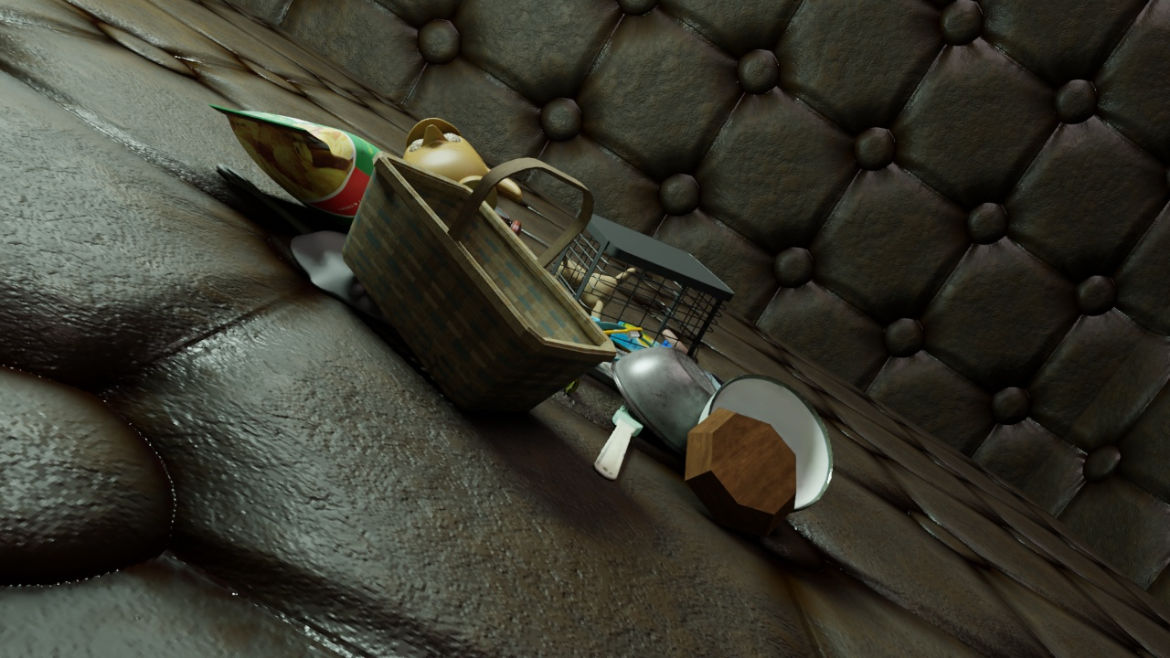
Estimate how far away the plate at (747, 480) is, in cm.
82.4
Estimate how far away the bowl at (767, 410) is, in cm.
90.1
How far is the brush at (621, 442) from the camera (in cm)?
83.6
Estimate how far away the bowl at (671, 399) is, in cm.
96.3
